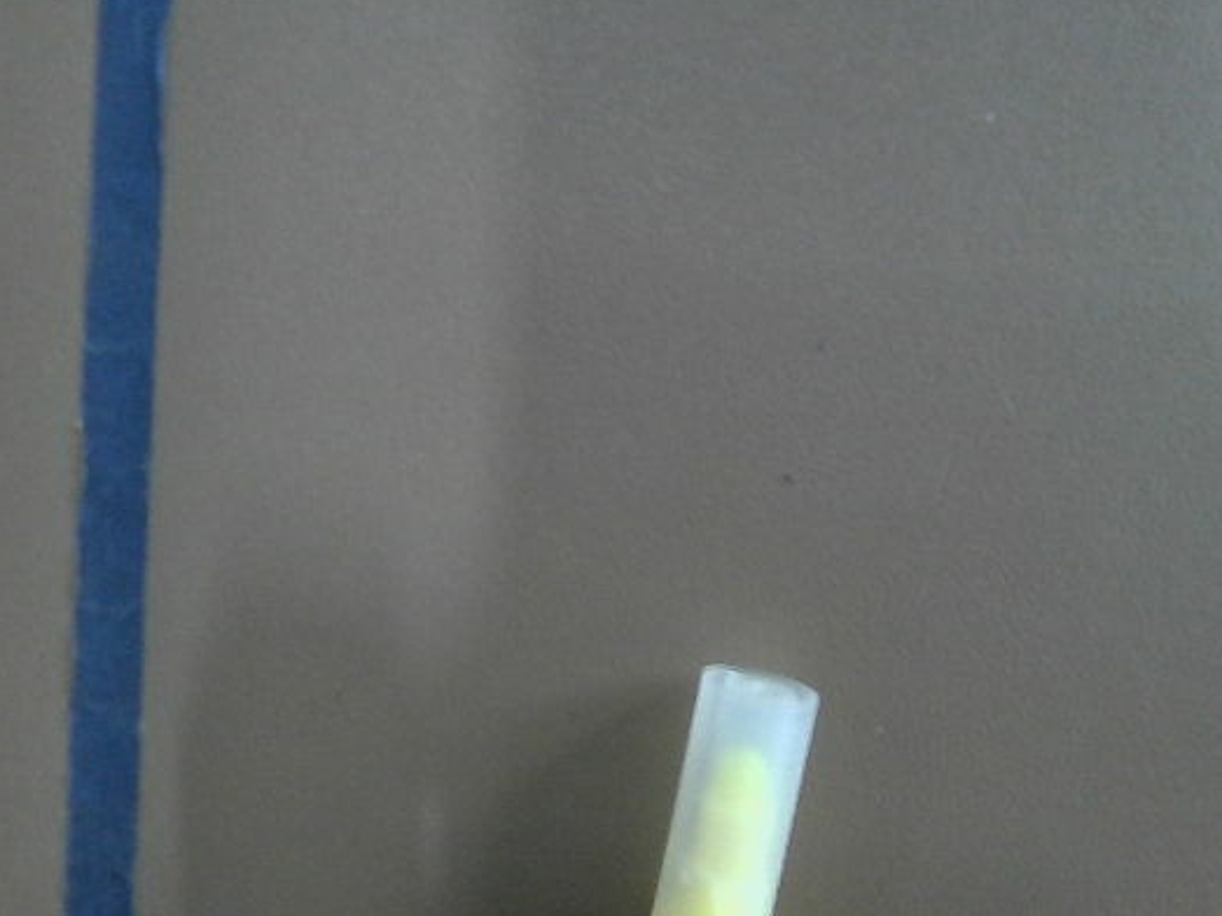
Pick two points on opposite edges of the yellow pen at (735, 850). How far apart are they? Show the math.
True size ~ 1.5 cm
Opposite edges: (669, 836), (780, 860)
Size in pixels = sqrt((780 - 669)**2 + (860 - 836)**2) = 114 px
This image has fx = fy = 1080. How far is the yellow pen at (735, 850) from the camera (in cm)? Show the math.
Distance from the camera = focal length * true size / size in pixels = 1080 * 1.5 / 114 = 14.2 cm
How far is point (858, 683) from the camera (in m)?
0.15
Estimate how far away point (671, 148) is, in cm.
14.9
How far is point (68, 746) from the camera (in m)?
0.15
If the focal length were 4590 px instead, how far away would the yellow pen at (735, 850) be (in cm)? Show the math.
Distance from the camera = focal length * true size / size in pixels = 4590 * 1.5 / 114 = 60.4 cm
